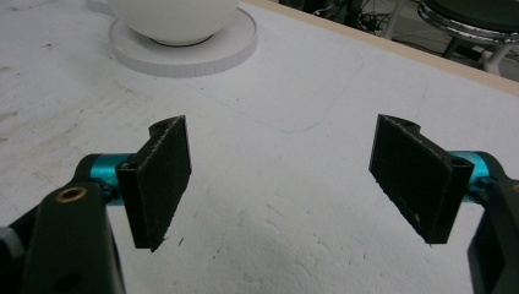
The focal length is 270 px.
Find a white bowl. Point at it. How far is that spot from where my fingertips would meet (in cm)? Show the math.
Where the fingertips would meet: at (280, 162), depth: about 11.2 cm
White bowl: at (179, 22), depth: about 24.0 cm
Ahead = object depth - fingertip depth = 24.0 - 11.2 = 12.8 cm
Right of the fingertips: about -8.1 cm
Down from the fingertips: about -11.9 cm
Distance = sqrt(ahead^2 + right^2 + down^2) = sqrt(12.8^2 + (-8.1)^2 + (-11.9)^2) = 19.3 cm
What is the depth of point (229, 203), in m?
0.17
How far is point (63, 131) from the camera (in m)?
0.21
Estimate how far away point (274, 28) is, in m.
0.34
